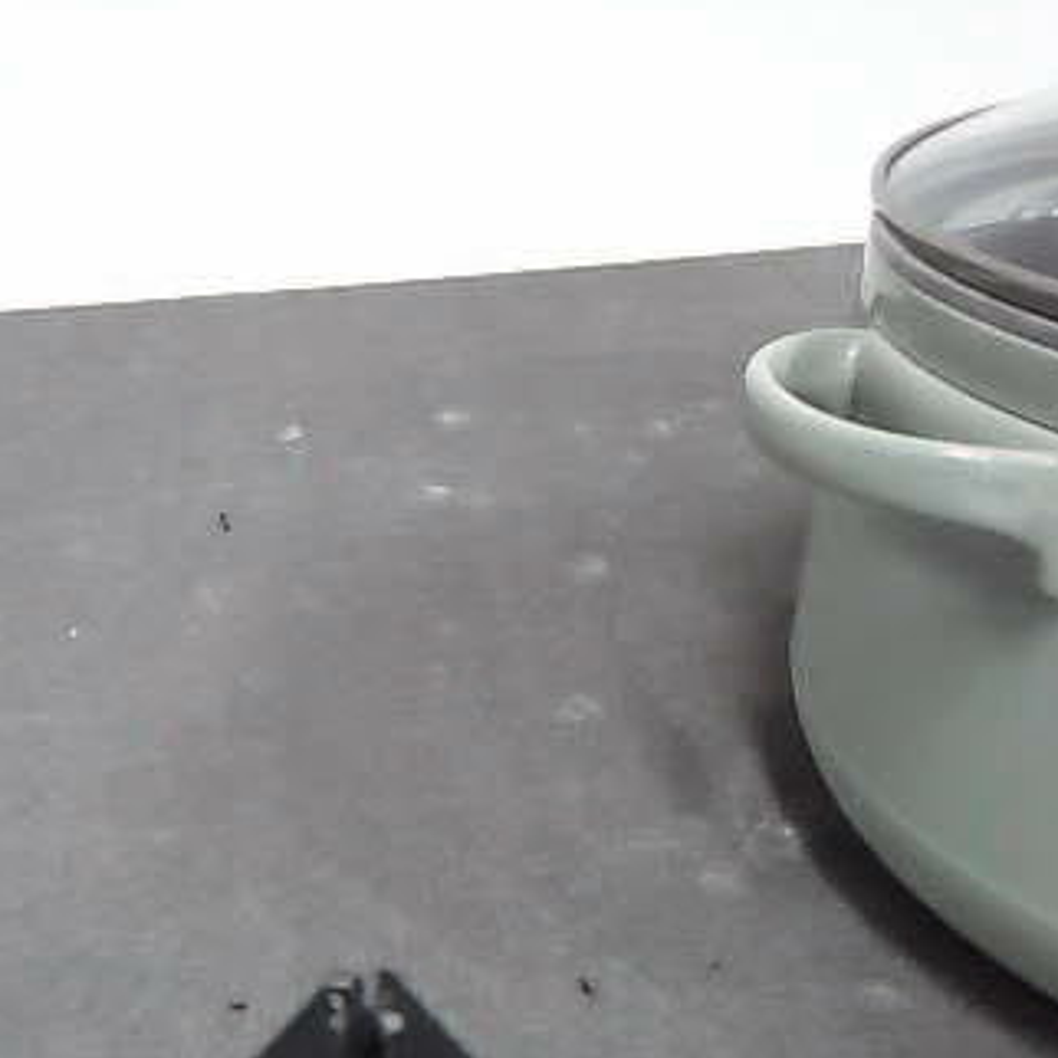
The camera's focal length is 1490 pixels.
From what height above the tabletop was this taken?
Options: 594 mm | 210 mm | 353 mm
210 mm
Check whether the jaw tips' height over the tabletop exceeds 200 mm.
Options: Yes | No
No
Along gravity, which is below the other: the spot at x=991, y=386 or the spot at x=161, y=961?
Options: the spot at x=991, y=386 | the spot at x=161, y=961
the spot at x=161, y=961
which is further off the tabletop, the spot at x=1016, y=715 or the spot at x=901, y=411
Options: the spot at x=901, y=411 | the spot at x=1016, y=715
the spot at x=901, y=411
